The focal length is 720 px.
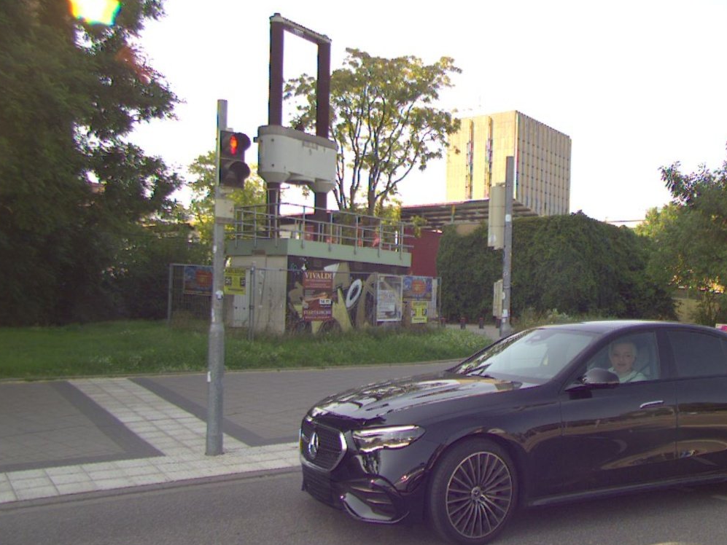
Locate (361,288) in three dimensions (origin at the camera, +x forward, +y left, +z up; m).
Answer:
(20.36, 0.01, -0.43)

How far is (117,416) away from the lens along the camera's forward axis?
9044 mm

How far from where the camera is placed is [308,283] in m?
17.8

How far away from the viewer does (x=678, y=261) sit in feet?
102

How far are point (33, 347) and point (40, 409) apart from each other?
5920 millimetres

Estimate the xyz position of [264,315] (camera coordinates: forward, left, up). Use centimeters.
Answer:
(1906, 252, -110)

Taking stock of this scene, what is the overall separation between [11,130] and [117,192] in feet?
10.7

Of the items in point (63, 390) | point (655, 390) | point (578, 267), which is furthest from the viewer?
point (578, 267)

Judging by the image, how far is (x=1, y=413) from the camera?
29.8ft

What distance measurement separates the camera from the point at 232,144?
24.0 feet

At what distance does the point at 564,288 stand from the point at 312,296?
2221cm

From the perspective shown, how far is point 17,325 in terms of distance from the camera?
21544mm

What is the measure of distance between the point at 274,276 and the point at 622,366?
44.9 ft

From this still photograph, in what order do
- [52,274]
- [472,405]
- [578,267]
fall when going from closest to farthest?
1. [472,405]
2. [52,274]
3. [578,267]

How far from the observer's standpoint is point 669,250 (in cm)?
3110

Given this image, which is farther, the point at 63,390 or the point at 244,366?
the point at 244,366

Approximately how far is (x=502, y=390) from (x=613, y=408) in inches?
33.3

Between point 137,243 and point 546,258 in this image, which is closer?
point 137,243

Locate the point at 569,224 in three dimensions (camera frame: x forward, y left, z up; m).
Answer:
(37.28, -10.84, 2.45)

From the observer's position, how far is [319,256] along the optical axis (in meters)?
19.2

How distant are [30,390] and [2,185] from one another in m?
3.94

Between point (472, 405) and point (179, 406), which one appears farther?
point (179, 406)

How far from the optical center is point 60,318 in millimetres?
23415
